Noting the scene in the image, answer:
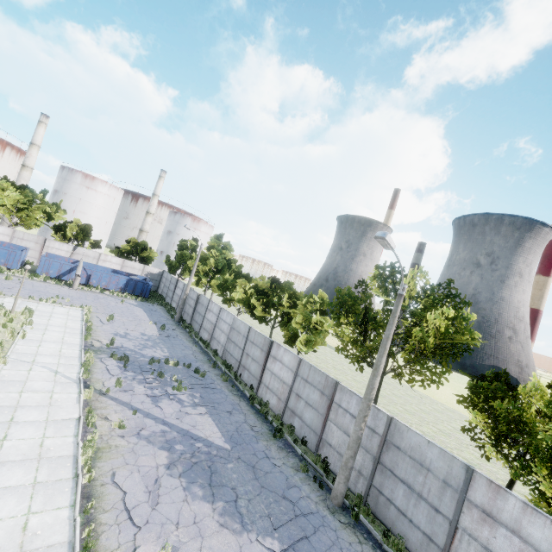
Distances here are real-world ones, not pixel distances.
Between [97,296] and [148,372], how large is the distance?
18.2 meters

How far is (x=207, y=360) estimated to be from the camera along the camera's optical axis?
21.7 m

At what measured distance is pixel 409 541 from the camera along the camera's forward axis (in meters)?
9.68

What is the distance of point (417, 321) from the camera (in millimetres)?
16609

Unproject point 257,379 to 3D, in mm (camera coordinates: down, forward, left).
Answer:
(6966, 18500, 1243)

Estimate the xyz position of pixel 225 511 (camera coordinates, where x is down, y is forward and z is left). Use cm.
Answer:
(755, 884, 162)

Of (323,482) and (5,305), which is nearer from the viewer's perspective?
(323,482)

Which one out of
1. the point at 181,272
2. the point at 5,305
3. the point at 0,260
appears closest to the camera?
the point at 5,305

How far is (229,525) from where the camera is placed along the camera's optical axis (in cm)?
841

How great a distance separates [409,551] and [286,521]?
4528mm

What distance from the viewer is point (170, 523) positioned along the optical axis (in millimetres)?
7879

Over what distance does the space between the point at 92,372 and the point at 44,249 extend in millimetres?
30083

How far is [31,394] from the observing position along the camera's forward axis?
11.3m

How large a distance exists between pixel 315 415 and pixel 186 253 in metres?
36.9

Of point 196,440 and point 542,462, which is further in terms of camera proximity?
point 196,440

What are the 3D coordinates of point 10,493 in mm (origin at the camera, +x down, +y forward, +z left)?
(5764, 7305, 7019)

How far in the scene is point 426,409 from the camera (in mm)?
27766

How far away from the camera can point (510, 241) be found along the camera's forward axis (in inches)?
2916

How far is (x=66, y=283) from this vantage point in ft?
99.2

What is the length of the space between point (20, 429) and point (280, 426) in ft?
36.5

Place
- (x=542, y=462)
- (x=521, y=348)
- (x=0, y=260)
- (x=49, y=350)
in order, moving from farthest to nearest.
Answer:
(x=521, y=348) > (x=0, y=260) > (x=49, y=350) > (x=542, y=462)

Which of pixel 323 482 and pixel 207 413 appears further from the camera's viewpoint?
pixel 207 413

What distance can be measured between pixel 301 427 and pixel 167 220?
239ft
